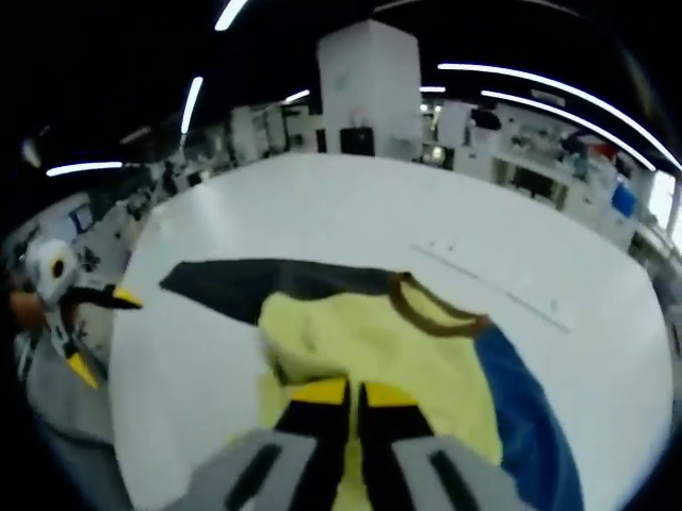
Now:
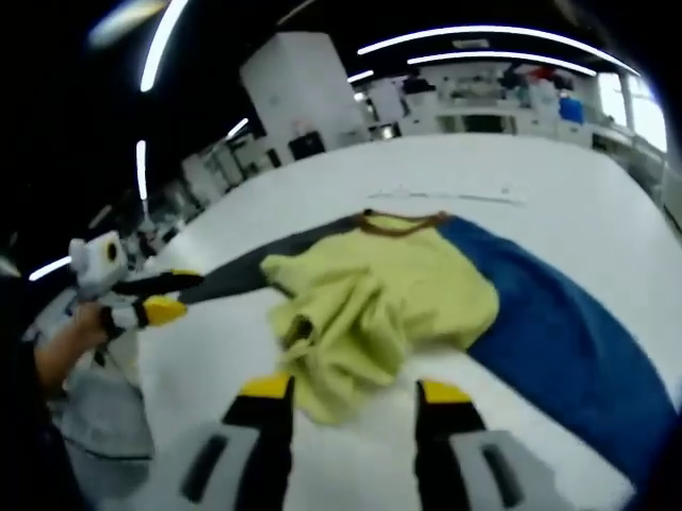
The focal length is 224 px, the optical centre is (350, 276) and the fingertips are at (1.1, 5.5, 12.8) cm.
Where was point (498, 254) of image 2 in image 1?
[521, 401]
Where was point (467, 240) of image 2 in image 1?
[498, 367]
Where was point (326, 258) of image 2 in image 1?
[340, 324]
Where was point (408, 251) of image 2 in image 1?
[433, 359]
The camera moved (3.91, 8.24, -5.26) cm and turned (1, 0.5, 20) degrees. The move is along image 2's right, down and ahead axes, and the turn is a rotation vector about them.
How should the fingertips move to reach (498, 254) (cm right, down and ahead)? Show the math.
Match in image 1: (521, 401)
Lens distortion: too large to triangulate
Depth by eye: about 19.7 cm
Right of the camera: about 15.5 cm
Down from the camera: about -2.2 cm
Offset = (right, down, depth) - fingertips = (15.5, -2.2, 19.7) - (1.1, 5.5, 12.8) = (14.4, -7.7, 6.9) cm
If I closed now, would that point be between the fingertips? no
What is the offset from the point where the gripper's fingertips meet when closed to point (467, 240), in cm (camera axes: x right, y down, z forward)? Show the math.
Match in image 1: (498, 367)
Lens distortion: too large to triangulate
Depth by eye: about 23.0 cm
Right of the camera: about 13.4 cm
Down from the camera: about -4.2 cm
Offset = (right, down, depth) - fingertips = (13.4, -4.2, 23.0) - (1.1, 5.5, 12.8) = (12.3, -9.7, 10.2) cm
If I closed now, would that point be between the fingertips? no
